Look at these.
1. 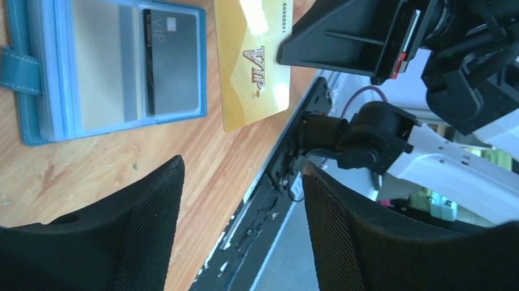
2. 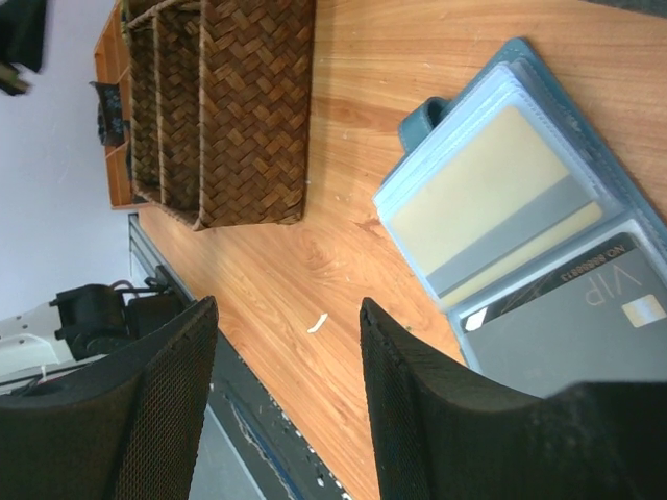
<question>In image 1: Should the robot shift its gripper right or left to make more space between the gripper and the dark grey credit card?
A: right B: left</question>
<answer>A: right</answer>
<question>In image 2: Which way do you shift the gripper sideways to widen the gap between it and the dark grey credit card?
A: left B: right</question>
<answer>A: left</answer>
